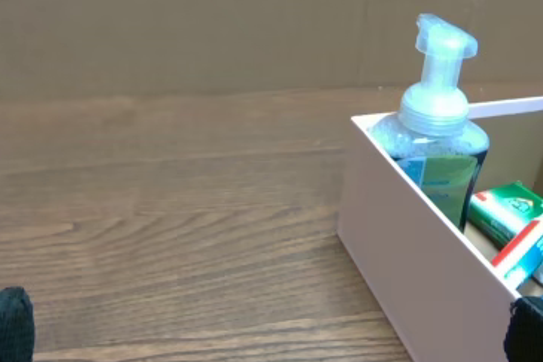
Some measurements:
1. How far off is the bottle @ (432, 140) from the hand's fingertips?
Approximately 23.4 cm
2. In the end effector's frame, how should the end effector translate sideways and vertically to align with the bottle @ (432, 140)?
10.0 cm to the right, then 6.1 cm down
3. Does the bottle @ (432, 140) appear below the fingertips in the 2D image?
No
